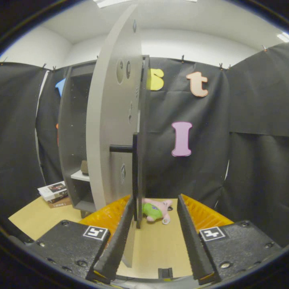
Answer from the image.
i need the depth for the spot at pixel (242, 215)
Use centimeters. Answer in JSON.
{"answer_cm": 65.7}
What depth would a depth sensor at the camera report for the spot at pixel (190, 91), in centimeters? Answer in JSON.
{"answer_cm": 90.0}
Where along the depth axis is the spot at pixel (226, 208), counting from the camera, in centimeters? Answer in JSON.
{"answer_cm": 87.4}
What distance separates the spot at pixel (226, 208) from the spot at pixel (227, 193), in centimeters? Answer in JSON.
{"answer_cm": 16.7}
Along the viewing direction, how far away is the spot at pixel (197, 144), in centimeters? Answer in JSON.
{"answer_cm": 95.5}
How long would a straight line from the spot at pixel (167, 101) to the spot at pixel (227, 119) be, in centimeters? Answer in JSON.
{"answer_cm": 51.6}
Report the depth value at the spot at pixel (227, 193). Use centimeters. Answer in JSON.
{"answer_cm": 90.6}
